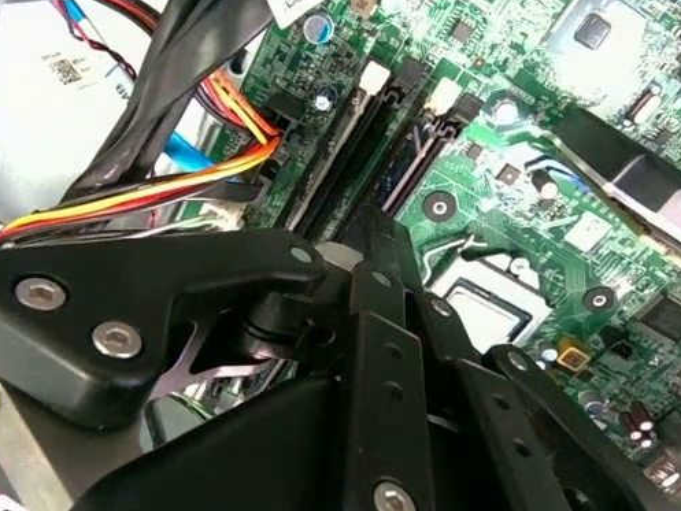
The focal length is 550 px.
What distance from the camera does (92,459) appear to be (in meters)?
0.068

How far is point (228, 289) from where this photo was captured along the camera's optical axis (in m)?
0.100

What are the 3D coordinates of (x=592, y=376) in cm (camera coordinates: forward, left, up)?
(22.9, -10.7, -5.1)

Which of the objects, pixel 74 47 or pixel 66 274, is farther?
pixel 74 47

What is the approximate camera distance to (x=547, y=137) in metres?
0.183

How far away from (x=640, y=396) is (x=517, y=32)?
16.4 cm

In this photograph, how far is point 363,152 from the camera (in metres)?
0.182

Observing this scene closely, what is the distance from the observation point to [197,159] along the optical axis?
0.509 feet

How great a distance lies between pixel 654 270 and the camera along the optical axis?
0.204 m

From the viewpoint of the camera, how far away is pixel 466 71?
174 millimetres

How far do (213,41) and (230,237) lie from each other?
4.2 cm

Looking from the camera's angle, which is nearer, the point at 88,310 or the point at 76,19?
the point at 88,310

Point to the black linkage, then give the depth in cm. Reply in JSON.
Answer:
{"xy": [377, 365], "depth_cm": 8.9}

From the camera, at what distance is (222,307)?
0.103 metres

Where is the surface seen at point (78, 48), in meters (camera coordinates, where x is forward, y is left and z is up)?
(0.140, 0.068, 0.053)

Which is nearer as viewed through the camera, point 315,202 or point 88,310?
point 88,310

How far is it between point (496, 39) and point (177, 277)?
129mm

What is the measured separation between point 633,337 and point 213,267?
188 millimetres
